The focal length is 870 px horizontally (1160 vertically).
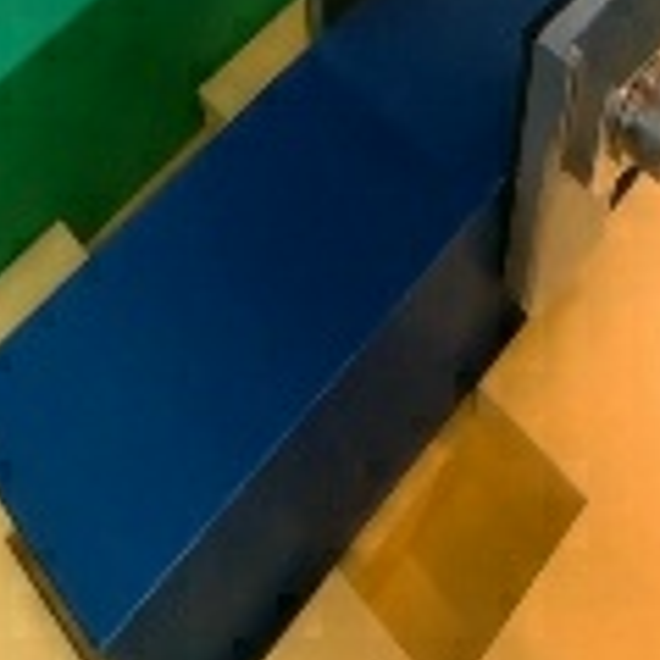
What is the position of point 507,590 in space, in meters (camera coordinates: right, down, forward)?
(0.032, 0.035, 0.155)

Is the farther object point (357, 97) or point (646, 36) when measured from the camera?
point (357, 97)

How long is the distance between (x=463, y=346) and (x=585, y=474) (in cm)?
2.5

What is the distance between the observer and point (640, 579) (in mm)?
127

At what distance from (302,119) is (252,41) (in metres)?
0.055

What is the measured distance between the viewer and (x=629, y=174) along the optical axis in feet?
0.520

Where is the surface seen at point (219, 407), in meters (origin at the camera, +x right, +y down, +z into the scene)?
(-0.013, 0.007, 0.108)

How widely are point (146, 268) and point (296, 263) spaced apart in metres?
0.020

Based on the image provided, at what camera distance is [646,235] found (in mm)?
153

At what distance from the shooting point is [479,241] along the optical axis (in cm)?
12.3

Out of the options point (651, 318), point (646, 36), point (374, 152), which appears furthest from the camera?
point (651, 318)

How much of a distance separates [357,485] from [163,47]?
0.074m

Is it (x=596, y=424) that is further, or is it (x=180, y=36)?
(x=180, y=36)

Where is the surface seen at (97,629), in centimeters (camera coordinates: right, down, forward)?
(-2.5, 2.5, 9.7)

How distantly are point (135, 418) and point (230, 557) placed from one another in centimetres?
1.7

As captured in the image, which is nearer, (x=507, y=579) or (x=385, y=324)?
(x=385, y=324)

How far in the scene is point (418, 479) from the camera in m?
0.146

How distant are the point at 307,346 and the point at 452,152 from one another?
0.104 feet

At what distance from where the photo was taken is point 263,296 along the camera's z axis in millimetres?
115

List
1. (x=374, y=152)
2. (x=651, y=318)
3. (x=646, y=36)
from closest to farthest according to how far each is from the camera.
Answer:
(x=646, y=36)
(x=374, y=152)
(x=651, y=318)

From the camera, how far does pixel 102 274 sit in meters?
0.117

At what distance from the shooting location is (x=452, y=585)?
0.157 metres

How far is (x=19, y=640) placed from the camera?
132 millimetres
